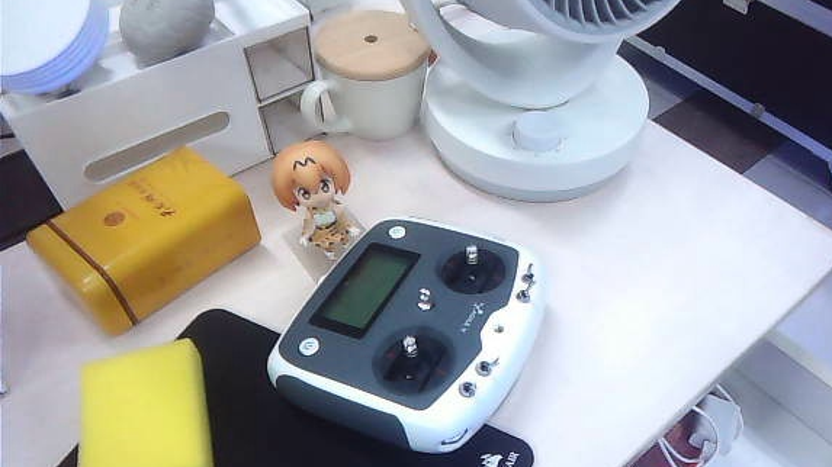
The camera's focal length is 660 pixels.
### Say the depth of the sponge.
Its depth is about 0.41 meters.

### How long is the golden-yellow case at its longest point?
That's around 0.13 meters.

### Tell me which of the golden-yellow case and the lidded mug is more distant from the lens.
The lidded mug lies farther out.

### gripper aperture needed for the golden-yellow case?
About 0.09 meters across.

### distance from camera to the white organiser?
0.49 meters, roughly.

